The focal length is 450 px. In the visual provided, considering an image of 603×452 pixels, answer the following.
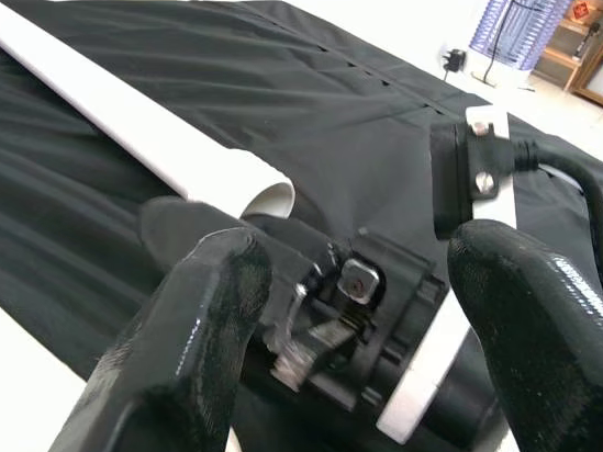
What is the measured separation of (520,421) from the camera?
0.074 m

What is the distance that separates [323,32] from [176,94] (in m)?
0.336

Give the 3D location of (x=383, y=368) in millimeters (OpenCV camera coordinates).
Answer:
(25, 42, 134)

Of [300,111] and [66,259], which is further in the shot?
[300,111]

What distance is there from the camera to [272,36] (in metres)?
0.564

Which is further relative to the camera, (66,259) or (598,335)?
(66,259)

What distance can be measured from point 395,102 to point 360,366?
41.8cm

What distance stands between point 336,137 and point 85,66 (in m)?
0.203

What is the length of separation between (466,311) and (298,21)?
63.9cm

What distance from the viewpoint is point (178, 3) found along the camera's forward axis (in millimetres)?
562

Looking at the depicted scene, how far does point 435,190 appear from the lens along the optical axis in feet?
0.514

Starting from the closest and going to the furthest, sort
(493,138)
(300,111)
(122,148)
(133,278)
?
(493,138) < (133,278) < (122,148) < (300,111)

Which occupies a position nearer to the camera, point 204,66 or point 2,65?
point 2,65

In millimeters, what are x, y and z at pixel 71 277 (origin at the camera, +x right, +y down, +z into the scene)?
(-105, 23, 212)

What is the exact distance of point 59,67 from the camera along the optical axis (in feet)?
1.072

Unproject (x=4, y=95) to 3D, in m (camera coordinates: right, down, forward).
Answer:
(-0.204, -0.090, 0.316)

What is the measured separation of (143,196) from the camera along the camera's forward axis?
267mm

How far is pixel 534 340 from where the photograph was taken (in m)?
0.068

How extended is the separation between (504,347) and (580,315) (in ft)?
0.060

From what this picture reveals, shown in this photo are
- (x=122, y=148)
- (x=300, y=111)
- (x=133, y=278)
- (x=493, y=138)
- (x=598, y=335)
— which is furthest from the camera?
(x=300, y=111)

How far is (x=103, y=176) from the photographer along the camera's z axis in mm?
274

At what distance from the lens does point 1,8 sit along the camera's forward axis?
0.378 meters
